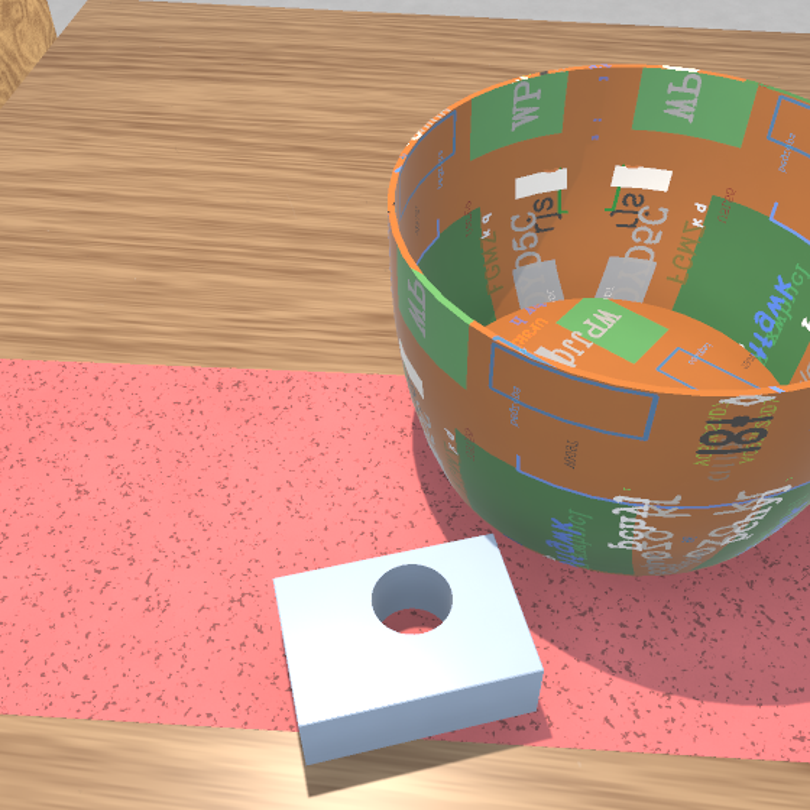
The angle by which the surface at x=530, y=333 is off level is 0 deg.
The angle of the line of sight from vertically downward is 43 deg.
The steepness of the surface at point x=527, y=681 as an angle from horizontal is 89 deg.
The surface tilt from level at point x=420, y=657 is 0 deg.
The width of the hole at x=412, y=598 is 34 millimetres.
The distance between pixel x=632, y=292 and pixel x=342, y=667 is 306 millimetres.
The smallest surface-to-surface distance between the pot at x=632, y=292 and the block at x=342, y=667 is 13 millimetres.
